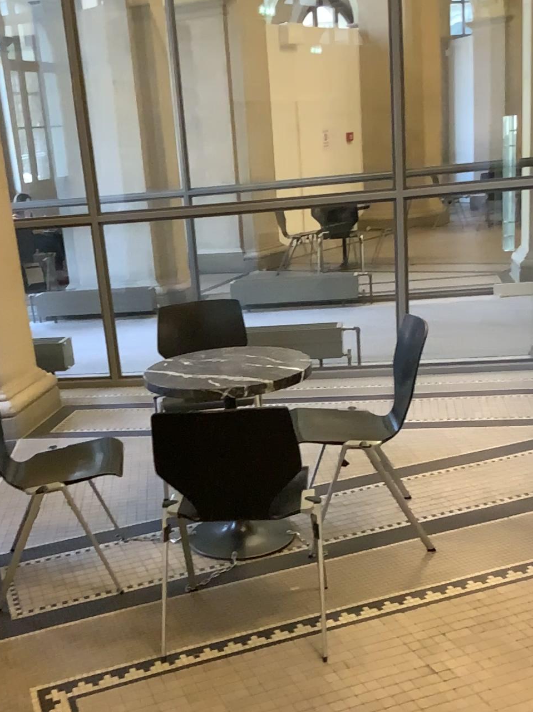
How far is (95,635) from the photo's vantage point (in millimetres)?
2872

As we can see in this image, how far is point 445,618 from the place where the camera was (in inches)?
112

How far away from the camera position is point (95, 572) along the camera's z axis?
3318 mm

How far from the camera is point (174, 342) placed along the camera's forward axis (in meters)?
4.27

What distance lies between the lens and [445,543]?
11.1 ft

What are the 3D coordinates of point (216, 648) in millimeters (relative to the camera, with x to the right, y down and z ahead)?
(-155, 916, 2736)

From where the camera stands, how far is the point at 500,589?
9.85ft

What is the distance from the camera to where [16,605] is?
10.2 ft

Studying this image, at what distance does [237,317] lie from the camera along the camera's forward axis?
14.5 ft

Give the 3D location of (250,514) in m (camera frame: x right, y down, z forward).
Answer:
(-0.05, 0.48, 2.65)

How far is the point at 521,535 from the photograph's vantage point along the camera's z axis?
340 cm

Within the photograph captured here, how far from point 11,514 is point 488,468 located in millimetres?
2198

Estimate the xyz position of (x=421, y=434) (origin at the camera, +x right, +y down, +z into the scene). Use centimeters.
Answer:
(79, 41, 460)
